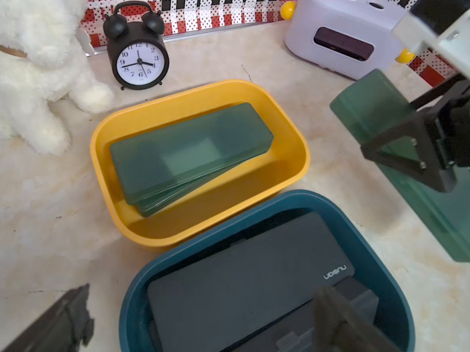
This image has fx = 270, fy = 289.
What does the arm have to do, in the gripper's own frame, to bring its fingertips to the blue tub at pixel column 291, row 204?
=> Right 0.105 m, down 0.101 m and forward 0.181 m
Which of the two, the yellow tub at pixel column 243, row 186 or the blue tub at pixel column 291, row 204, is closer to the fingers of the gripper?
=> The blue tub
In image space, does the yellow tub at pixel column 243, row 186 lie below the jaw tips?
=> No
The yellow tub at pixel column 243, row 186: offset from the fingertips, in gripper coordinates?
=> Right 0.061 m, down 0.116 m and forward 0.238 m
